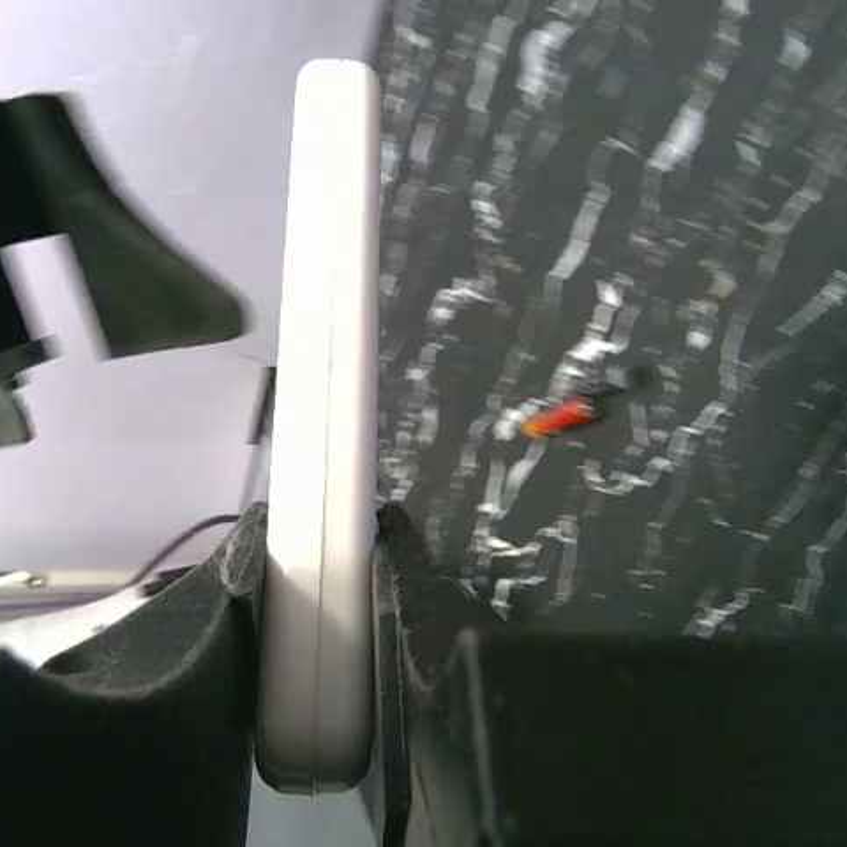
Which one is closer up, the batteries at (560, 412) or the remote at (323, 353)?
remote
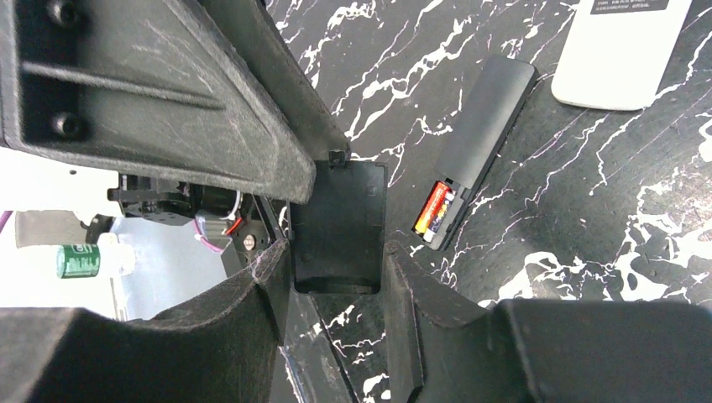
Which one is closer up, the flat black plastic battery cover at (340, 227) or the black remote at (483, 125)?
flat black plastic battery cover
